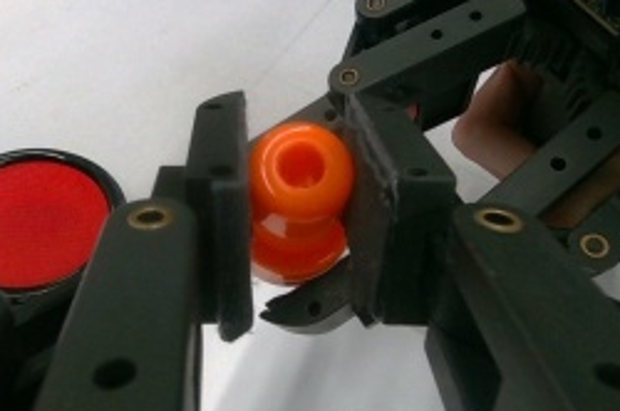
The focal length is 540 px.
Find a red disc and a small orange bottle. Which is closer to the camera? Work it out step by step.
Red disc: at (28, 211), depth: about 19.5 cm
Small orange bottle: at (298, 157), depth: about 10.4 cm
Depths: 10.4 < 19.5
Closer: small orange bottle
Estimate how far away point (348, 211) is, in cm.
10.5
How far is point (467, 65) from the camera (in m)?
0.14
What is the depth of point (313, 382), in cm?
18.6
